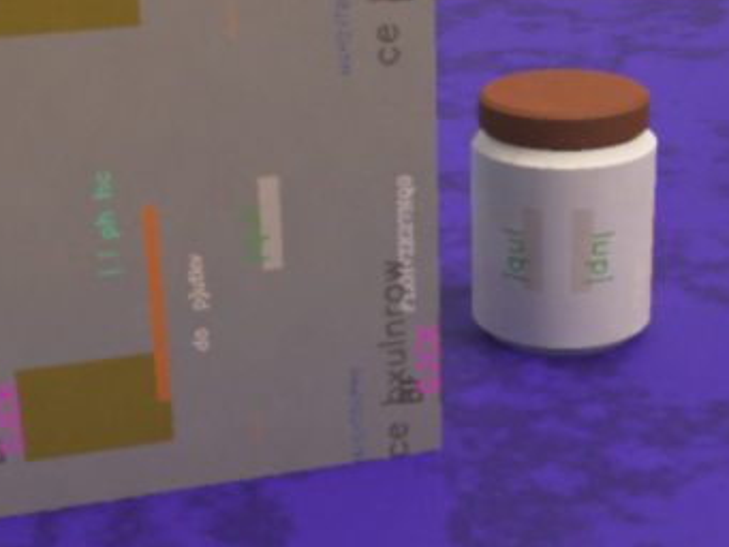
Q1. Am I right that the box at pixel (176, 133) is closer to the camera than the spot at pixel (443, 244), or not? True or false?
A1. True

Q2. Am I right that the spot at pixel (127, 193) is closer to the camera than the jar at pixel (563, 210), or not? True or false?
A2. True

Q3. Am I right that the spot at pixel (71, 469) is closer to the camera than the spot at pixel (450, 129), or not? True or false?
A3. True

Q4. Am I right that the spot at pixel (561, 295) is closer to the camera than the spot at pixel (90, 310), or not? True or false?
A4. False

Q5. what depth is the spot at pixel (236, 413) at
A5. 51.7 cm, roughly.

